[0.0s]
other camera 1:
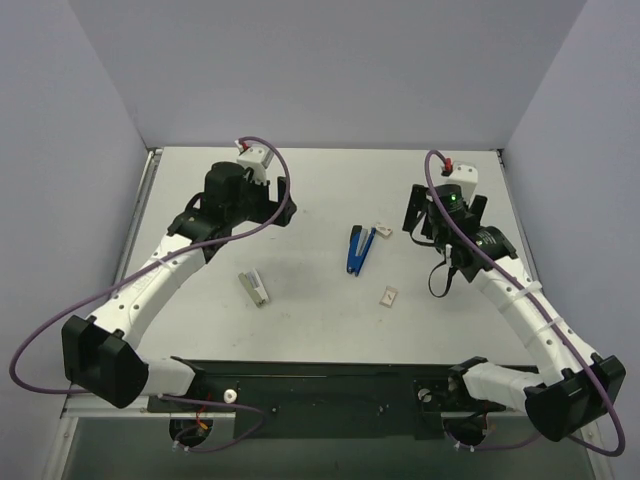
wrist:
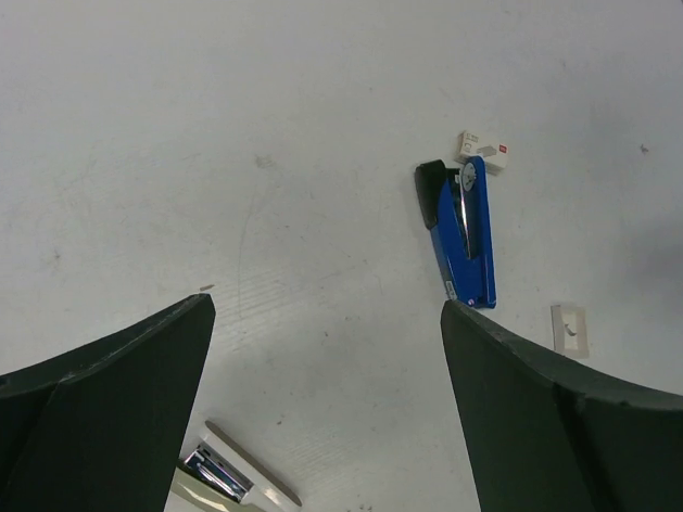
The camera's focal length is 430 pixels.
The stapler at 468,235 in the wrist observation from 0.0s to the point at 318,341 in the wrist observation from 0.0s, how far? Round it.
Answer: Around 17 cm
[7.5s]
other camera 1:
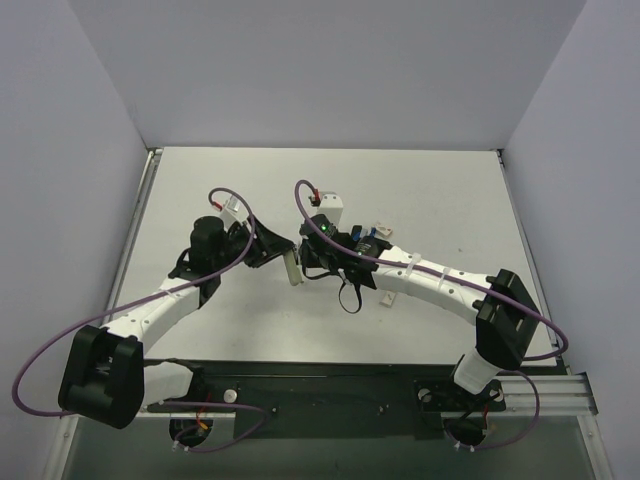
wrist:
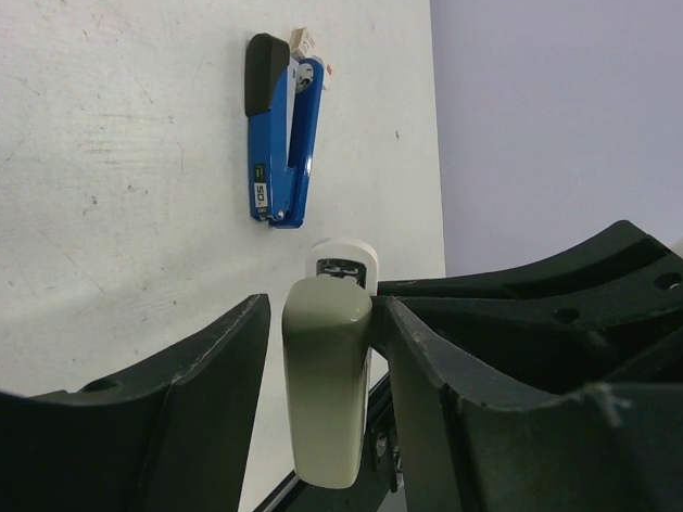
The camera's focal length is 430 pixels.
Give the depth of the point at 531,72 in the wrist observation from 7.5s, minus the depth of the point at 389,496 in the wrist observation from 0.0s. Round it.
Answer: 33 cm
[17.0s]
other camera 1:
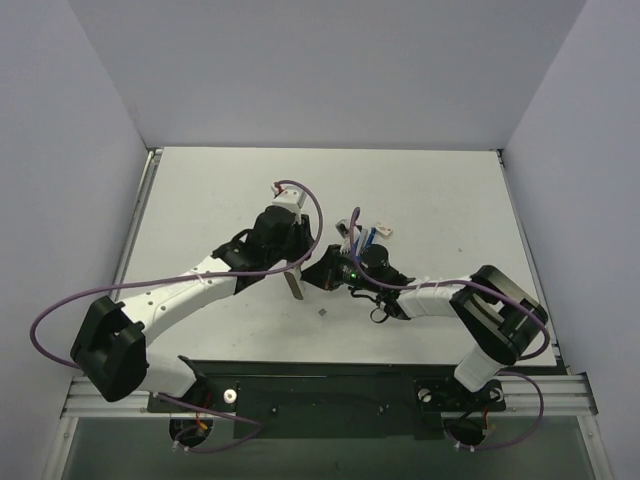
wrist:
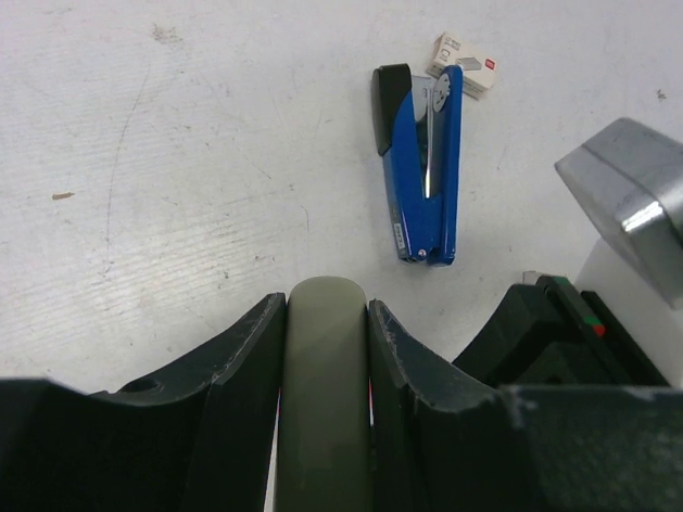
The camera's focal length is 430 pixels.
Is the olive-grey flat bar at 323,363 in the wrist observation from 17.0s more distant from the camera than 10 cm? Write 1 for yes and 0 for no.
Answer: 1
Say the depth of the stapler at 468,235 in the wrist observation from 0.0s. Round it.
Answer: Around 41 cm
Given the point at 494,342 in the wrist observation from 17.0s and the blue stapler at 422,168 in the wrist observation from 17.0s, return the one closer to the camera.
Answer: The point at 494,342 in the wrist observation from 17.0s
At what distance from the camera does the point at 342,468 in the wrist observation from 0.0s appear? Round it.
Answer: Around 37 cm
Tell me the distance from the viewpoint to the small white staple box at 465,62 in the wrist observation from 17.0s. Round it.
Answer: Around 34 cm
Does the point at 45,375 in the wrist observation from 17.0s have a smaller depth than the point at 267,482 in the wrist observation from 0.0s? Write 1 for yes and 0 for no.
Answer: 1
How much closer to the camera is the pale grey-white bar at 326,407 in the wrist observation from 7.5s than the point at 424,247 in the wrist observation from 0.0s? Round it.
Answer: 27 cm
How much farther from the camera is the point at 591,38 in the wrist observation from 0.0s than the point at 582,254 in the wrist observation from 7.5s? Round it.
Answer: 36 cm
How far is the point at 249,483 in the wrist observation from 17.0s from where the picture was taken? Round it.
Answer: Around 10 cm
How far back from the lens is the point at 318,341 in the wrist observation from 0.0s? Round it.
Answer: Around 38 cm
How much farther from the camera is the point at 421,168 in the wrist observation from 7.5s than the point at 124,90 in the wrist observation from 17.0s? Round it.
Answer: 40 cm
